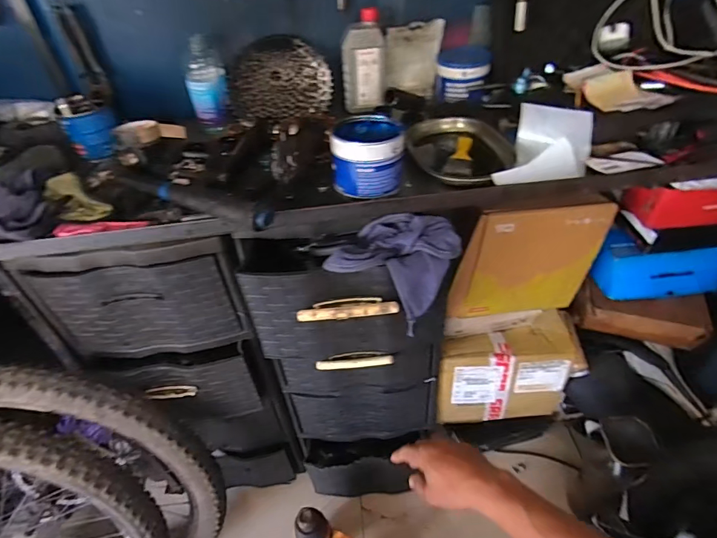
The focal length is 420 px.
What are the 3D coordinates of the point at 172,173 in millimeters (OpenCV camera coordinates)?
(-291, -149, 641)

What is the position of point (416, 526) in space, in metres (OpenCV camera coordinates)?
(0.140, 0.632, 1.034)

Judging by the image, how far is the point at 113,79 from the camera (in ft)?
2.643

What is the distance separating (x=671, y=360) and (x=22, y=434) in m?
1.308

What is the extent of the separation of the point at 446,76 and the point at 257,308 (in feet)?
1.847

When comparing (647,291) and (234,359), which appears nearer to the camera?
(234,359)

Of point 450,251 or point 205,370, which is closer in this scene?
point 450,251

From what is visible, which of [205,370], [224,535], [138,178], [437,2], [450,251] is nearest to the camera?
[450,251]

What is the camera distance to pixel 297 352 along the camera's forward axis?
2.251ft

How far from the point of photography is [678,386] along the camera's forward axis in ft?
3.134

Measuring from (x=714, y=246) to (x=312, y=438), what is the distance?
952mm

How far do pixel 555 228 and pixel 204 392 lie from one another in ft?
2.352

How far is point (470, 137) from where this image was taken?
28.80 inches

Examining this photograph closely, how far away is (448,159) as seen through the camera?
65.9 centimetres

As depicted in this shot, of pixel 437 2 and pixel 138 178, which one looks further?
pixel 437 2

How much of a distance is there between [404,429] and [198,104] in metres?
0.851

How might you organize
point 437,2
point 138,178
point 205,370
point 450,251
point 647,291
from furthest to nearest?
1. point 647,291
2. point 437,2
3. point 205,370
4. point 138,178
5. point 450,251

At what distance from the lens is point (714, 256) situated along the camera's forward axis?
861 mm

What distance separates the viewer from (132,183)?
0.633 m

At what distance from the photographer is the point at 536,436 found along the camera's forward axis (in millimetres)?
1168

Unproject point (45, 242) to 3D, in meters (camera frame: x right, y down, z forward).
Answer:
(-0.435, -0.037, 0.563)

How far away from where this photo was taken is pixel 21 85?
78.0cm

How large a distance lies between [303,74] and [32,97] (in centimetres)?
53.5
